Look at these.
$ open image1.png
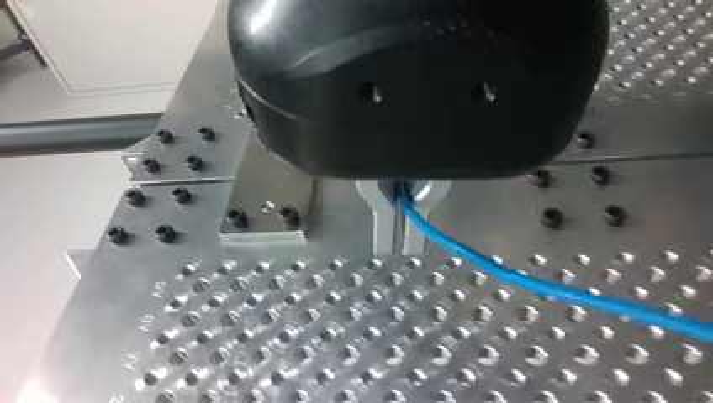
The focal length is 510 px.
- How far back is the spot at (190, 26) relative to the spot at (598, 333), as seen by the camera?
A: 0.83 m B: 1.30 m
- B
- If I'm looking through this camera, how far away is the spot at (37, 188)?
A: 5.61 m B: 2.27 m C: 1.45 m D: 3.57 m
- C
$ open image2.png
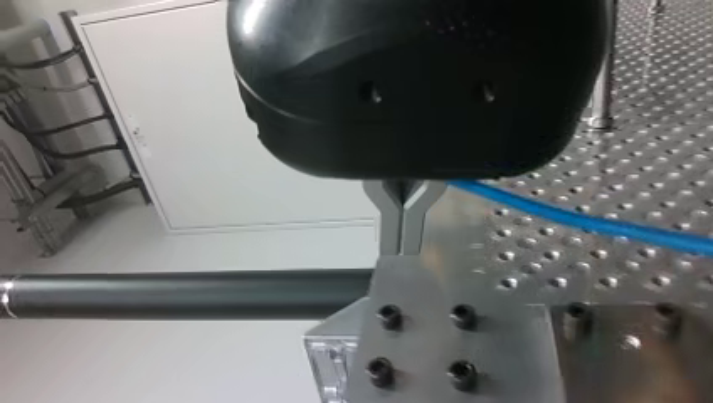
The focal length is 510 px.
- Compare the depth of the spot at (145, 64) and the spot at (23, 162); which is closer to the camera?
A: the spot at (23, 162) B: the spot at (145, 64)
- B
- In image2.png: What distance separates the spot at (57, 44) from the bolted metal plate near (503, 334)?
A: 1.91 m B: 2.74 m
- A
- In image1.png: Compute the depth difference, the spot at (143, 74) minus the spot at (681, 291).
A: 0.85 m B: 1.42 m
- B
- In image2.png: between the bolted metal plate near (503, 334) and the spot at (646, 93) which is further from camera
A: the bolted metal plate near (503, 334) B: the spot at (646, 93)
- B
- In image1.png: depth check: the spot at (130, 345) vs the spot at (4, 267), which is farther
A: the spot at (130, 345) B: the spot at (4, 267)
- B
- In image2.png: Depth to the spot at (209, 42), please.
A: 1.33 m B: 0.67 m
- A
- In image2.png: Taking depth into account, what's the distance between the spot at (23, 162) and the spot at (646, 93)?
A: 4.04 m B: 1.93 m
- B
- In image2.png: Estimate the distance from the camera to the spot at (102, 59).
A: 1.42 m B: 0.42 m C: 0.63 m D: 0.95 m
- A
